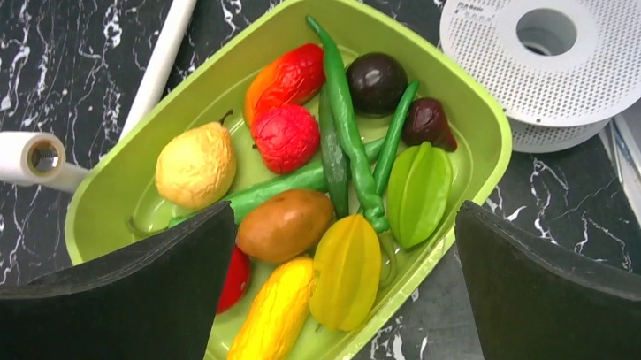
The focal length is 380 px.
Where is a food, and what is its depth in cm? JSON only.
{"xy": [266, 337], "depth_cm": 31.4}
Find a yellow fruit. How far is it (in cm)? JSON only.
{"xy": [195, 164], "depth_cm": 35.4}
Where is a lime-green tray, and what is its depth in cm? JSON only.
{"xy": [115, 195], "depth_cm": 37.0}
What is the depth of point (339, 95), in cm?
36.2
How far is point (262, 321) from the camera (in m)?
0.32
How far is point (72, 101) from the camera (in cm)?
47.7
